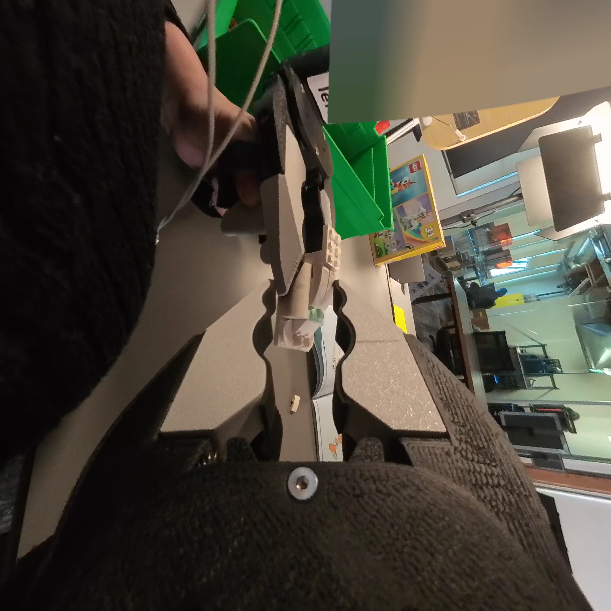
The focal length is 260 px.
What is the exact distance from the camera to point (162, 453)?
0.059m

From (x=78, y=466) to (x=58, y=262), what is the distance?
14.3 centimetres

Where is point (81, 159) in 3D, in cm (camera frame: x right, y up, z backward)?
(-5.8, 3.8, -6.6)

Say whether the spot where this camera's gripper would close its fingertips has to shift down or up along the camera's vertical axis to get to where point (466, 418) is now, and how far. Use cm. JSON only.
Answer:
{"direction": "down", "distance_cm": 4.3}

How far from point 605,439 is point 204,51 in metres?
7.015

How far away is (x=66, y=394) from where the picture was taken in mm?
87

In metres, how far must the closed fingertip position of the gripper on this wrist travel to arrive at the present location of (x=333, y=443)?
0.260

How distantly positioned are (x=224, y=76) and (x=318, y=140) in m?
0.116

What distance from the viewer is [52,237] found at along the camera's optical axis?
2.50 inches

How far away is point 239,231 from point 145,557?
149 mm

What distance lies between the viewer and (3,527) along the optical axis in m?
0.120

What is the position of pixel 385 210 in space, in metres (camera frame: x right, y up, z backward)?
(0.126, 0.149, -0.404)

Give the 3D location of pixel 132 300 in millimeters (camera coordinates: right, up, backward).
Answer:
(-73, 2, -108)

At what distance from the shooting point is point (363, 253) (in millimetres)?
543

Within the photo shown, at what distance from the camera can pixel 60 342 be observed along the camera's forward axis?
0.250ft

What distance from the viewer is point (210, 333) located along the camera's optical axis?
0.095 metres

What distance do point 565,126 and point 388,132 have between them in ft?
1.032

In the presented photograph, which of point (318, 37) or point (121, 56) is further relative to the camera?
point (318, 37)

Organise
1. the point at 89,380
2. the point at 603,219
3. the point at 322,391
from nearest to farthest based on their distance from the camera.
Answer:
the point at 89,380 < the point at 322,391 < the point at 603,219

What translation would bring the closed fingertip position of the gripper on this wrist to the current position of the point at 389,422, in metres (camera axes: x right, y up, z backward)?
(0.022, -0.043, 0.088)

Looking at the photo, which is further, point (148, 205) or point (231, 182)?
point (231, 182)

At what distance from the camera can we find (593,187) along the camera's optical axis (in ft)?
1.507

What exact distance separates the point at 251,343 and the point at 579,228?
702 millimetres

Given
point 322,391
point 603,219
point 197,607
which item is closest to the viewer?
point 197,607

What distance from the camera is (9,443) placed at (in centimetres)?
7.8

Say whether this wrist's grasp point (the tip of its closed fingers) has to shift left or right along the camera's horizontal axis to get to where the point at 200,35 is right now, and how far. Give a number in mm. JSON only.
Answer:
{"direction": "left", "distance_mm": 93}

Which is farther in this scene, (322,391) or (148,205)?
(322,391)
